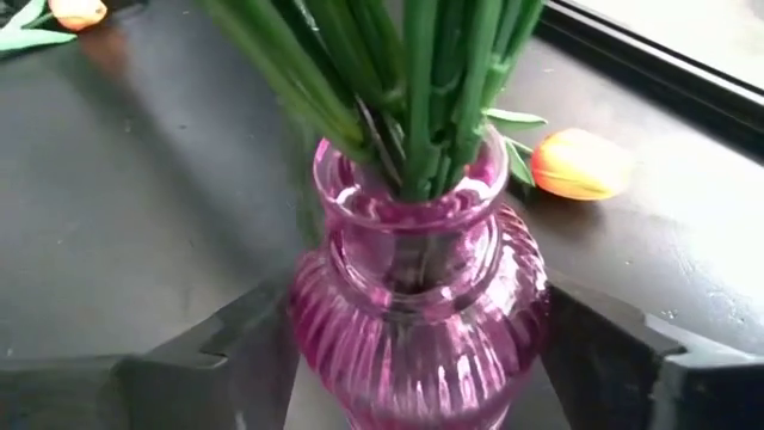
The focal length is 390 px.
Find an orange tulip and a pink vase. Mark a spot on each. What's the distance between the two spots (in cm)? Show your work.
Orange tulip: at (579, 164), depth ~ 19.0 cm
Pink vase: at (418, 311), depth ~ 7.7 cm
Offset across the image ~ 9.9 cm
Depth offset = 19.0 - 7.7 = 11.3 cm
Distance = sqrt(offset across the image**2 + depth offset**2) = sqrt(9.9**2 + 11.3**2) = 15.0 cm
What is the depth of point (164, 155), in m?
0.263
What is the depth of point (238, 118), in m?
0.281
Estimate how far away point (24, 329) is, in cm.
19.1
